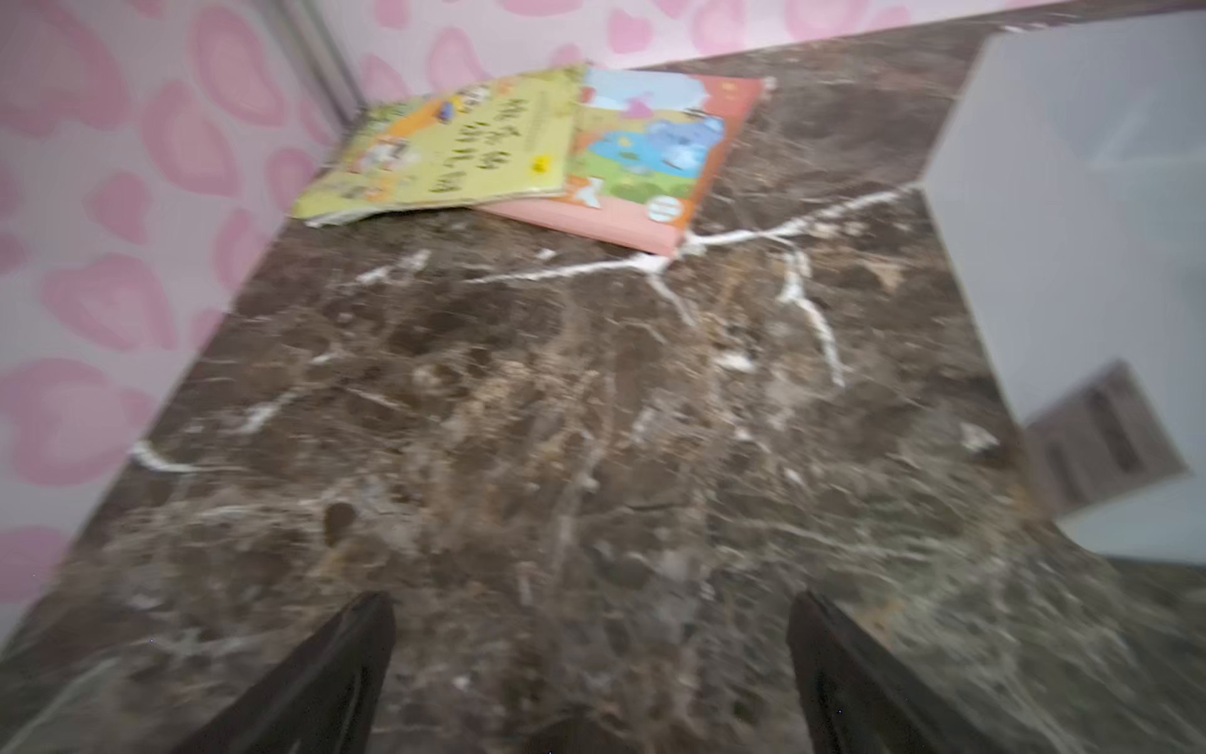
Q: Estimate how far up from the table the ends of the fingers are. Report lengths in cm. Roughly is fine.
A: About 4 cm
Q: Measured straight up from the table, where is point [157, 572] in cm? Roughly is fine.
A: About 0 cm
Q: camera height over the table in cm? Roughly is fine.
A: About 15 cm
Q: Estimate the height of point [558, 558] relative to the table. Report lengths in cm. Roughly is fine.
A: About 0 cm
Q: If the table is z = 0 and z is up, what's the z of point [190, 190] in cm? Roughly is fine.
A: About 3 cm
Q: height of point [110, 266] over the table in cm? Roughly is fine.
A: About 3 cm
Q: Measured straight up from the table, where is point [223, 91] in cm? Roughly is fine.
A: About 5 cm
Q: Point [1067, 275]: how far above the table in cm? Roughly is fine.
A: About 4 cm
